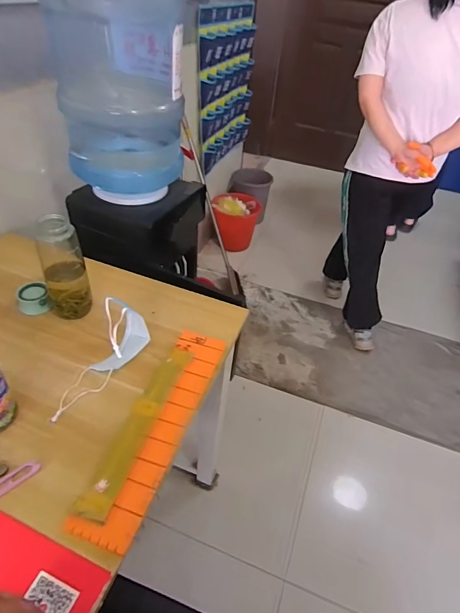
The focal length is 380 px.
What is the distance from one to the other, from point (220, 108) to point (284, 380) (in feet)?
4.388

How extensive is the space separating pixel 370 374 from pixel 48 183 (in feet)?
4.707

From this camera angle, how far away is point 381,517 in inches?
47.74

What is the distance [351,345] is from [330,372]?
0.167m

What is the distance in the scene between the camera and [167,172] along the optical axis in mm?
919

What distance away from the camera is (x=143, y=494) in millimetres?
483

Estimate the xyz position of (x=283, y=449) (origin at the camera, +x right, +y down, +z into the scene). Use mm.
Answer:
(187, 503, 1319)

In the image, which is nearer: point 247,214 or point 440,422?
point 440,422

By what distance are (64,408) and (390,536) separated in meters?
1.114

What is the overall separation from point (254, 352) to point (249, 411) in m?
0.301

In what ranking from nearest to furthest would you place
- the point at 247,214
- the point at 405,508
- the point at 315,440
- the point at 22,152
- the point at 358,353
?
1. the point at 22,152
2. the point at 405,508
3. the point at 315,440
4. the point at 358,353
5. the point at 247,214

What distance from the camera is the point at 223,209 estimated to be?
6.971ft

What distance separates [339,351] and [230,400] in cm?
56.0

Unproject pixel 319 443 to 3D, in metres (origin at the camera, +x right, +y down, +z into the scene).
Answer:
(0.324, 0.498, 1.367)

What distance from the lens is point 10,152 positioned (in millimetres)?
919

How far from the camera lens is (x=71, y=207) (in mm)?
936

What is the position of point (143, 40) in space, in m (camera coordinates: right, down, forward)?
(-0.178, -0.548, 0.776)

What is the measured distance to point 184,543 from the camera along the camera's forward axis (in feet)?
3.535

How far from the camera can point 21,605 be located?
1.144ft

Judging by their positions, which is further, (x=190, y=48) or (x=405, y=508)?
(x=190, y=48)

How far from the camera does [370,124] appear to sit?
48.86 inches

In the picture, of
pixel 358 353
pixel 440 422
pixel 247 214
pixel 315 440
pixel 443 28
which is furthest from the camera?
pixel 247 214

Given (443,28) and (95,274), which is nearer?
(95,274)
